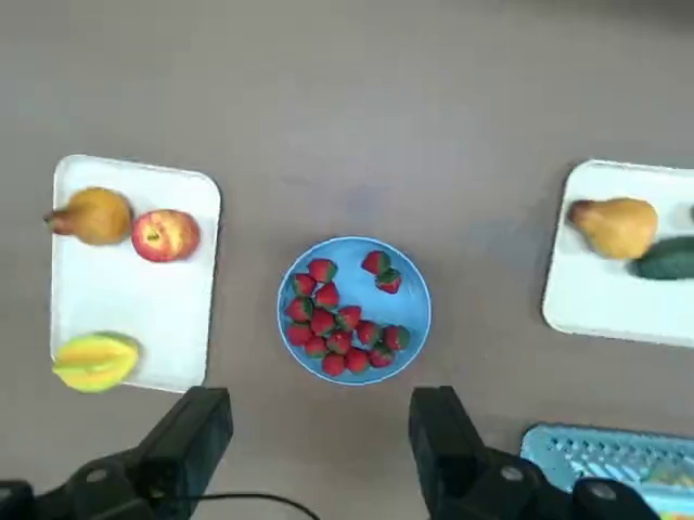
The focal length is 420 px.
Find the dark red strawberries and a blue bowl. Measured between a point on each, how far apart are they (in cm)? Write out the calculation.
Dark red strawberries: pixel (325, 322), depth ≈ 53.9 cm
Blue bowl: pixel (350, 265), depth ≈ 55.1 cm
Offset across the image ≈ 7.9 cm
Depth offset = 55.1 - 53.9 = 1.2 cm
Distance = √(offset across the image² + depth offset²) = √(7.9² + 1.2²) = 8.0 cm
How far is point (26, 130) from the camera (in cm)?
54.3
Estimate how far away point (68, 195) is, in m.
0.554
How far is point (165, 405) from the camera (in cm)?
60.2
